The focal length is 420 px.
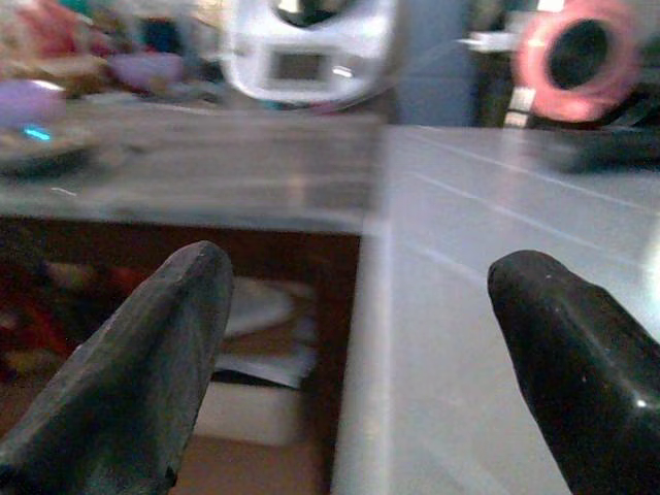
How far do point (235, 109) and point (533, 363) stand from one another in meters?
0.806

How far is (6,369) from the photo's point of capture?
94.2 centimetres

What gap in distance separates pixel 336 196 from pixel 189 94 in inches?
23.76

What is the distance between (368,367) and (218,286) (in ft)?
0.496

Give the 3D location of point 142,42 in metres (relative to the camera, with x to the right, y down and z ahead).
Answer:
(-0.394, -0.419, 0.873)

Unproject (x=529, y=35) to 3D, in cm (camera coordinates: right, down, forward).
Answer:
(26.4, -27.4, 55.1)

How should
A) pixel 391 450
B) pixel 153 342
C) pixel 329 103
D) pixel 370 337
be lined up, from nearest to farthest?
1. pixel 153 342
2. pixel 391 450
3. pixel 370 337
4. pixel 329 103

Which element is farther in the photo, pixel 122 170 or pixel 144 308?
pixel 122 170

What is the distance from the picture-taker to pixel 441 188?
0.465 metres

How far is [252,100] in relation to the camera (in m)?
0.858

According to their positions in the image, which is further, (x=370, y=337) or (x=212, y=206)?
(x=212, y=206)

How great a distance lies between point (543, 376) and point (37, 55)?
107.5 cm

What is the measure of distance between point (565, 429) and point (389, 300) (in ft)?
0.678

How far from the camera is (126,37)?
871 millimetres

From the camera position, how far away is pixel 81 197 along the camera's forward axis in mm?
411

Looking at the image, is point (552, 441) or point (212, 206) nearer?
point (552, 441)

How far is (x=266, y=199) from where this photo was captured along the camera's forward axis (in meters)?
0.423

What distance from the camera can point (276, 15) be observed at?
68.1 centimetres

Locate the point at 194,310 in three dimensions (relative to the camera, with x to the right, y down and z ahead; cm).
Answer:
(-2.5, 1.3, 7.6)

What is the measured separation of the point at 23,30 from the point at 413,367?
1031 millimetres

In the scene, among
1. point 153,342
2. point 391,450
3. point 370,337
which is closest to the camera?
point 153,342

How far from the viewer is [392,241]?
35.9 cm

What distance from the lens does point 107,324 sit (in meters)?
0.067
